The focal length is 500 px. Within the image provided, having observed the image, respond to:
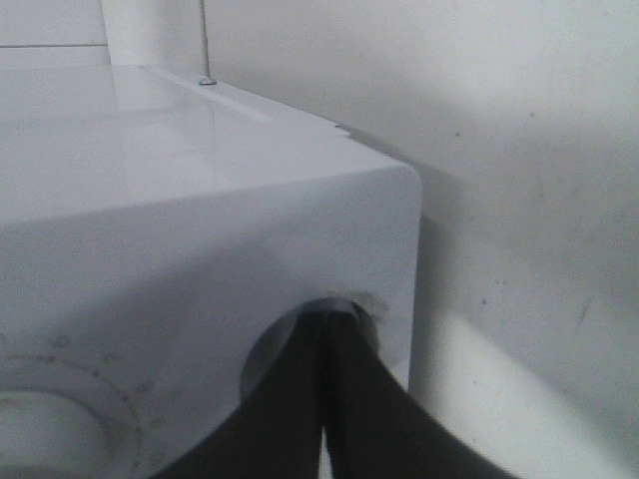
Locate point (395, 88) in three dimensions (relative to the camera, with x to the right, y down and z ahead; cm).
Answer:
(2.2, -3.9, 14.7)

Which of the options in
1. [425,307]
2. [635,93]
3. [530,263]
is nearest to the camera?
[635,93]

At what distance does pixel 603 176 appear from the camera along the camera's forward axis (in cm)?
9.2

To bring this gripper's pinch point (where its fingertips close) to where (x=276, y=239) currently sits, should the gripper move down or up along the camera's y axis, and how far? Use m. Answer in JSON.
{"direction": "up", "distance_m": 0.027}

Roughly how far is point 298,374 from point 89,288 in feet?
0.128

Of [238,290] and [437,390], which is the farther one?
[437,390]

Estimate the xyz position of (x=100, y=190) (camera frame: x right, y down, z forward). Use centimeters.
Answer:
(-4.0, -0.6, 9.3)

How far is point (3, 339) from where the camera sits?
8.2 cm

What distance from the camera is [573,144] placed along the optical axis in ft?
0.318

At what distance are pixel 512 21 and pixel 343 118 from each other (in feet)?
0.257

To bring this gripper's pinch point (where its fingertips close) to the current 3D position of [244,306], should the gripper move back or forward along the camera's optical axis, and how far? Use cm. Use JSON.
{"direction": "back", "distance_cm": 1.9}

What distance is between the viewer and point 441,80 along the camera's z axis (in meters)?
0.128

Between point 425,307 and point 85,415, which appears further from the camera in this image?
point 425,307

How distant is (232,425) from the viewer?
0.072 metres

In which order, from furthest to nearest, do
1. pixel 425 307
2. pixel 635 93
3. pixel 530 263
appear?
pixel 425 307 > pixel 530 263 > pixel 635 93

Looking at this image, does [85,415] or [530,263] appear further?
[530,263]

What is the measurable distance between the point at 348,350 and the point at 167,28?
1.278 feet

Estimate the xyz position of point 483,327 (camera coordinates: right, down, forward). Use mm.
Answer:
(42, 27, 128)

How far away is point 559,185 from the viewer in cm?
10.1

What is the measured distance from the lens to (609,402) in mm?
99

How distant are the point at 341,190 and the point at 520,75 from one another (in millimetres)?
45

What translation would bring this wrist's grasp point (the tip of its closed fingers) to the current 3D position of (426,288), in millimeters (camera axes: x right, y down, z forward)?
(31, -11, 27)

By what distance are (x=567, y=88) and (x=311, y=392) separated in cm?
7.4

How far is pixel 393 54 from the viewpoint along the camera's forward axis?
0.476ft

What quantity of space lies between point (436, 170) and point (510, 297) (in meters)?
0.039

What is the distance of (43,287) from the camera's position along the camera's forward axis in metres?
0.083

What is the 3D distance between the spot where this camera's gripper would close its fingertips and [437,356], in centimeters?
4.5
